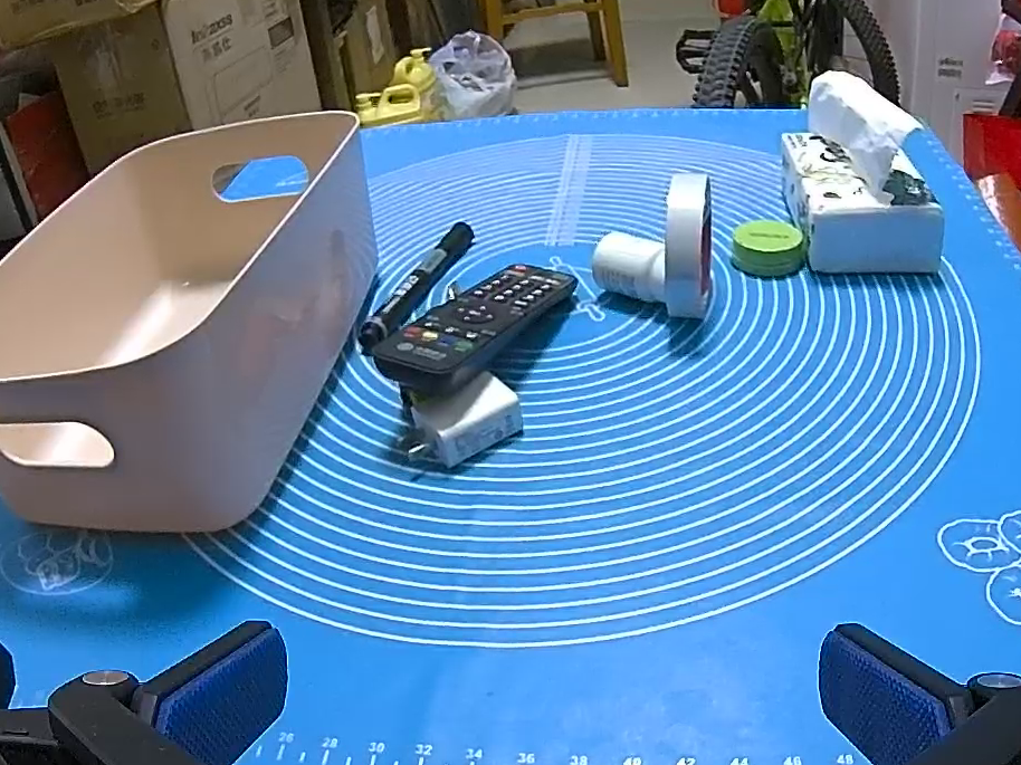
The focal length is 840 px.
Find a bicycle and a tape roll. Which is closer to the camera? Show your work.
Bicycle: pixel (765, 55), depth ≈ 94.8 cm
Tape roll: pixel (690, 191), depth ≈ 44.6 cm
Compare the depths: 44.6 < 94.8
Closer to the camera: tape roll
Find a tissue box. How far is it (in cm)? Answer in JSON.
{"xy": [858, 231], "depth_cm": 49.3}
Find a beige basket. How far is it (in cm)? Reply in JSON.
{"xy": [137, 367], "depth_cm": 30.6}
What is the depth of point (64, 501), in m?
0.375
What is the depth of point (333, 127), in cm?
51.8
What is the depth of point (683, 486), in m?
0.388
